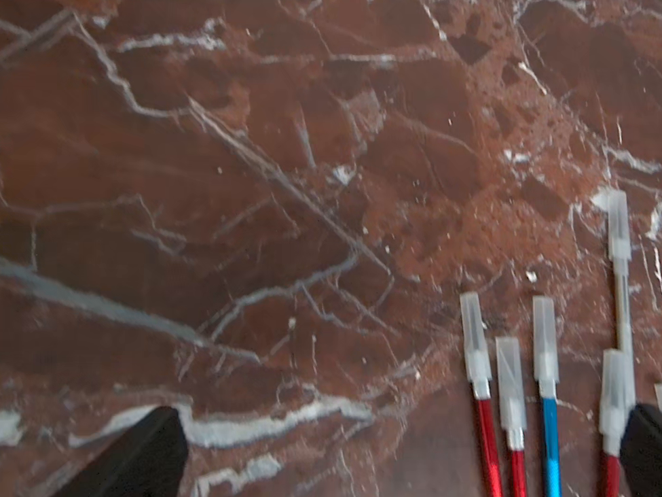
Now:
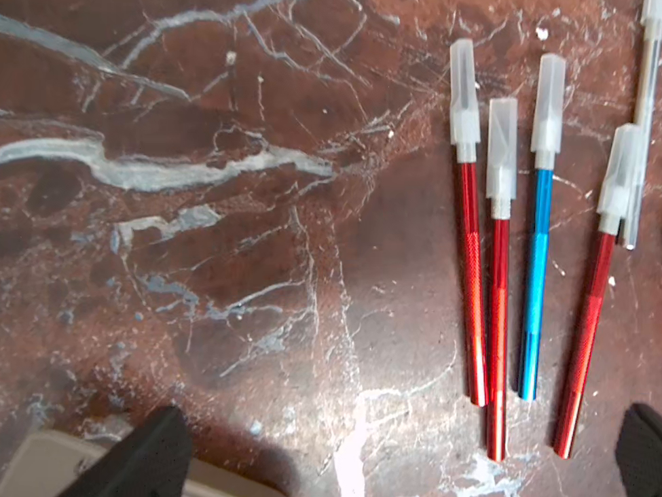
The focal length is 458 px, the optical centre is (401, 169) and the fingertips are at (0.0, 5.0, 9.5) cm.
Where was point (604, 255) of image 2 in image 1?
[612, 477]
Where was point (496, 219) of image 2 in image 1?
[512, 449]
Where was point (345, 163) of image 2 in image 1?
[381, 405]
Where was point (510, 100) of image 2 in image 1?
[513, 340]
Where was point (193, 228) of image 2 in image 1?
[258, 479]
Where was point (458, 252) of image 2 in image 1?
[482, 483]
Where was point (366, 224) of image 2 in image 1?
[401, 461]
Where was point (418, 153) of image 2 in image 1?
[441, 390]
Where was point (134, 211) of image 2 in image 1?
[211, 465]
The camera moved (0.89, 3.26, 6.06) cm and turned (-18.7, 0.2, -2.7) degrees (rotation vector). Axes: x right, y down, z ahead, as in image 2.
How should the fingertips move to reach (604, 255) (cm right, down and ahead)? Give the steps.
Same point in image 1: (612, 477)
Lens distortion: small, but non-square pixels can throw off triangulation
Estimated depth: about 20.8 cm
Right of the camera: about 9.3 cm
Down from the camera: about 3.7 cm
From the fingertips = (right, down, depth) - fingertips = (9.3, 3.7, 20.8) - (0.0, 5.0, 9.5) = (9.3, -1.3, 11.3) cm
Between the fingers? no
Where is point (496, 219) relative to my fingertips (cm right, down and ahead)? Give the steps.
Same point in image 1: (512, 449)
Lens distortion: small, but non-square pixels can throw off triangulation
Estimated depth: about 19.4 cm
Right of the camera = (x - centre x) * depth / focal length = (496 - 401) * 19.4 / 458 = 4.0 cm
Down from the camera = (y - centre y) * depth / focal length = (219 - 169) * 19.4 / 458 = 2.1 cm
From the fingertips = (right, down, depth) - fingertips = (4.0, 2.1, 19.4) - (0.0, 5.0, 9.5) = (4.0, -2.9, 9.9) cm
Between the fingers? no
